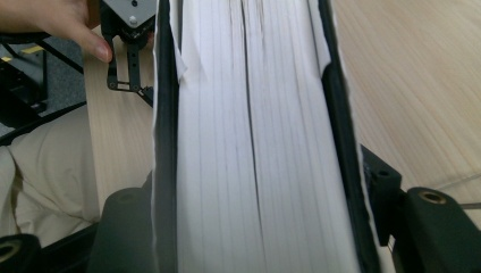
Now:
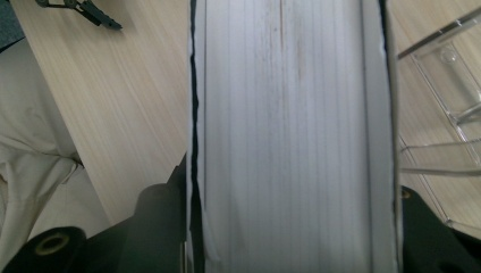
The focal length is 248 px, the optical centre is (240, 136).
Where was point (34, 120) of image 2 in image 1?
[70, 180]
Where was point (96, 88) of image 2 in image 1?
[136, 164]
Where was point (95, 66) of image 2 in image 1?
[140, 143]
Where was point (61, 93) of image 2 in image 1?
[102, 164]
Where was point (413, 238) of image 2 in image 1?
on the gripper
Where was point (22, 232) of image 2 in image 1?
out of view
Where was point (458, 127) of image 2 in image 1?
out of view
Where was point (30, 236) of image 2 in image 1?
out of view
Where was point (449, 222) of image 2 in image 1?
out of view
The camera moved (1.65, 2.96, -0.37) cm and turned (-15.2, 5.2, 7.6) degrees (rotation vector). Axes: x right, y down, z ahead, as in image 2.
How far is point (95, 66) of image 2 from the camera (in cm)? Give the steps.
In image 1: (140, 143)
Lens distortion: small
Without the rotation = (140, 143) rotated by (15.2, -5.2, -7.6) degrees = (108, 91)
Shift in y = 91 - 66 = 25 px
Pixels from centre = 91 - 136 = -45 px
Depth = (focal length * move down - pixels from centre * move ahead) / shift = (248 * 2.96 - (-45) * (-0.37)) / 25 = (734.08 - 16.65) / 25 = 717.43 / 25 = 28.7 cm
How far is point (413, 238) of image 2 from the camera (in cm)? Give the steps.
In image 1: it moves with the camera, so can't triangulate
Depth: about 5.8 cm
